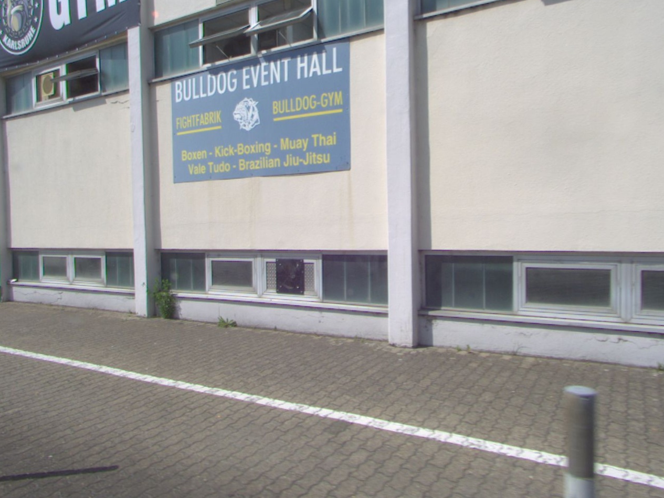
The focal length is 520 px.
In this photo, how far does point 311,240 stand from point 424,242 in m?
1.50

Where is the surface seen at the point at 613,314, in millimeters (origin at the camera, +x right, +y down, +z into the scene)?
(2608, 582, 4774)

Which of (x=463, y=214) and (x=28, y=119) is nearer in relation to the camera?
(x=463, y=214)

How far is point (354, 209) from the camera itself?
19.9 ft

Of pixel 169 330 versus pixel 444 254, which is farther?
pixel 169 330

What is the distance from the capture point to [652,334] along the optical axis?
4.55 metres

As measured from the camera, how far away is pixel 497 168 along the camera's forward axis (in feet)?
17.1

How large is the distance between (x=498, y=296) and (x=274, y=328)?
9.57 ft

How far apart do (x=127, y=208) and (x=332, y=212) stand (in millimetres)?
3832

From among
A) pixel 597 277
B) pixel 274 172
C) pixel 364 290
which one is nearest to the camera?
pixel 597 277

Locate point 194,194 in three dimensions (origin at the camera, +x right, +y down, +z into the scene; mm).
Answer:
(-1976, -759, 7415)

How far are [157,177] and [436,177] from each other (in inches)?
174

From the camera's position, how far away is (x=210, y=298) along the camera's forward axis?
7.27 metres

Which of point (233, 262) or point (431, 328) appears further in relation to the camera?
point (233, 262)

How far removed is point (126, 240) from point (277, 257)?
3.00 m

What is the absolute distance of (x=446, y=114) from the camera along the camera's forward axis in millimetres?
5446

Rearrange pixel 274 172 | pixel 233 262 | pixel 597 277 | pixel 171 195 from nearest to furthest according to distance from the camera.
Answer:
pixel 597 277, pixel 274 172, pixel 233 262, pixel 171 195

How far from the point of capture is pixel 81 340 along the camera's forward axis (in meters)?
6.43

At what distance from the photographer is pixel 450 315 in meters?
5.45

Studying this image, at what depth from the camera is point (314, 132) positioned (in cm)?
626

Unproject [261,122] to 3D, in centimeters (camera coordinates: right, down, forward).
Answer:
(-92, -159, 671)

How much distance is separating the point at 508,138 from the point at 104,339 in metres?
5.28

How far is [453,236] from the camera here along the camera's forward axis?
547 cm
